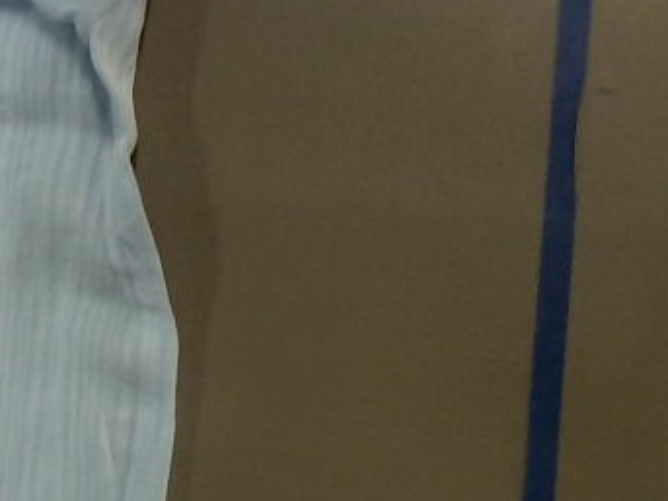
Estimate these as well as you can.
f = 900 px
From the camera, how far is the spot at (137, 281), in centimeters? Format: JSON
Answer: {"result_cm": 28.2}
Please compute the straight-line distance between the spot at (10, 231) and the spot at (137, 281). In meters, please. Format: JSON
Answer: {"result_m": 0.045}
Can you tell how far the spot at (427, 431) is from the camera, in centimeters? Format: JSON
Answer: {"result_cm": 27.8}
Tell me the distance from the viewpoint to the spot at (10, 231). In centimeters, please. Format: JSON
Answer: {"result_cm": 28.6}
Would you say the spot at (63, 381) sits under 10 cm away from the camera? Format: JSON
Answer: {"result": false}
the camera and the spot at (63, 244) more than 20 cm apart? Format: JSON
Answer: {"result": true}
